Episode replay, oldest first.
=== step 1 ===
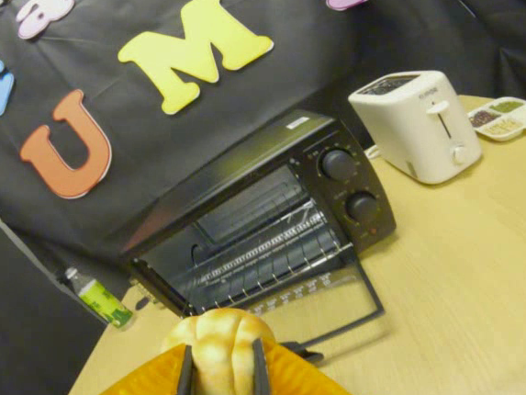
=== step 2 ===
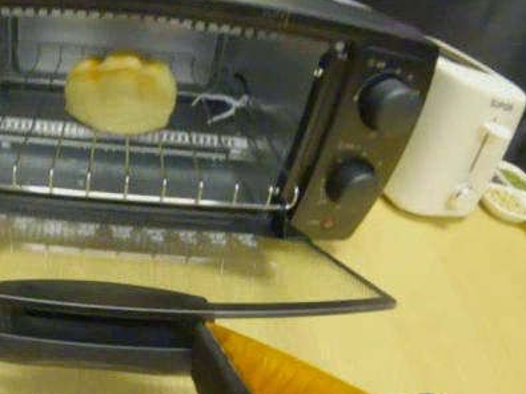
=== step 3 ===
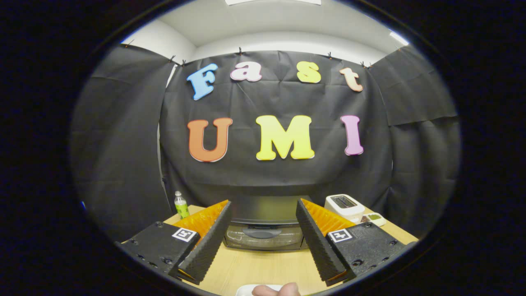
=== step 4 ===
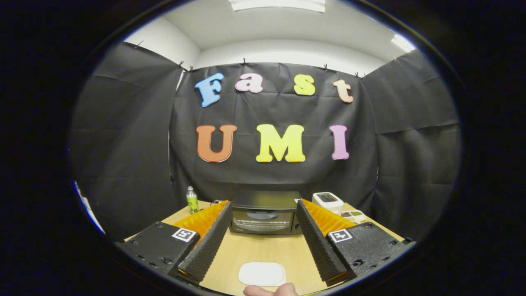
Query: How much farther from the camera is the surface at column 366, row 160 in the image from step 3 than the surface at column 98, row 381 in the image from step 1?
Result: 13.6 inches.
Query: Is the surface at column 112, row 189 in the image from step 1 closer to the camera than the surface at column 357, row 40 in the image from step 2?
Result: Nope.
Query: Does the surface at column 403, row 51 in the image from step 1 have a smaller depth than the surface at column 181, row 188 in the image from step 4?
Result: Yep.
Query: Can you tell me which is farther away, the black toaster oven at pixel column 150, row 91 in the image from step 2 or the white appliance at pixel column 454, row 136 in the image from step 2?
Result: The white appliance.
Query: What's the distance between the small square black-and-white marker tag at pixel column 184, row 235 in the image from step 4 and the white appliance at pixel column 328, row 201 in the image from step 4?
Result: ~24.3 inches.
